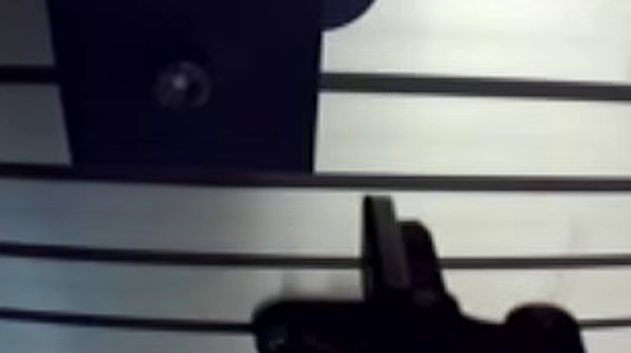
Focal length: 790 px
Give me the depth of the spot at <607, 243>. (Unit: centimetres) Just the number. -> 36.3
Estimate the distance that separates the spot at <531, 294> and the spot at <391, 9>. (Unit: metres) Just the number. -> 0.180
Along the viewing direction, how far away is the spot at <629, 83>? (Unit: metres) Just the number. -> 0.307
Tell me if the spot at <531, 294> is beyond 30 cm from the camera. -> yes
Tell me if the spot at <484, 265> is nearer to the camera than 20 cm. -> no
